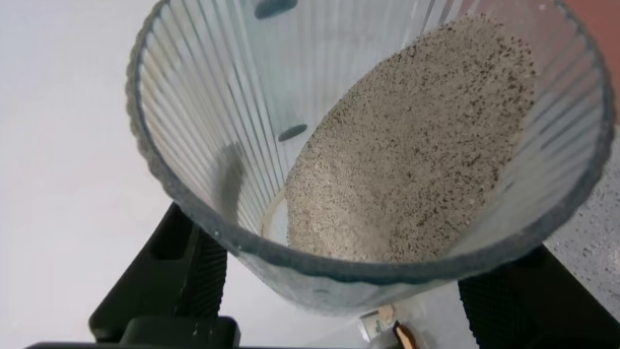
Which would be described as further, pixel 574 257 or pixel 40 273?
pixel 40 273

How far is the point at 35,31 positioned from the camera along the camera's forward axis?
295mm

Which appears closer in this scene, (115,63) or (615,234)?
(615,234)

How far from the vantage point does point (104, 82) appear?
32.2 centimetres

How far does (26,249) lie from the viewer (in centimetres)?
40.4

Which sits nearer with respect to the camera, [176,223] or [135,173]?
[176,223]

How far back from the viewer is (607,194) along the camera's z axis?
19.1cm

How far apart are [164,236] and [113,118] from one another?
12.62 inches

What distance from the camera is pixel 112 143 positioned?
36.2 cm

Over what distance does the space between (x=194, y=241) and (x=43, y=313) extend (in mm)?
553

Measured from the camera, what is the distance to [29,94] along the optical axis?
32.1 centimetres

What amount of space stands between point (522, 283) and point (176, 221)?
8.6 centimetres

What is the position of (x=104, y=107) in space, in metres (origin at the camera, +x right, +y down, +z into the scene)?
(-0.214, -0.070, 0.336)

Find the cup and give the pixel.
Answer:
(192, 105)

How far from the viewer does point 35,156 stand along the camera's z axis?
0.352m

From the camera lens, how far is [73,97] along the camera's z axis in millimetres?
327

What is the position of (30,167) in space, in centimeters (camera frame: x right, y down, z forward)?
(-31.0, -0.7, 35.7)

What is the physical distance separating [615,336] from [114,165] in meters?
0.426
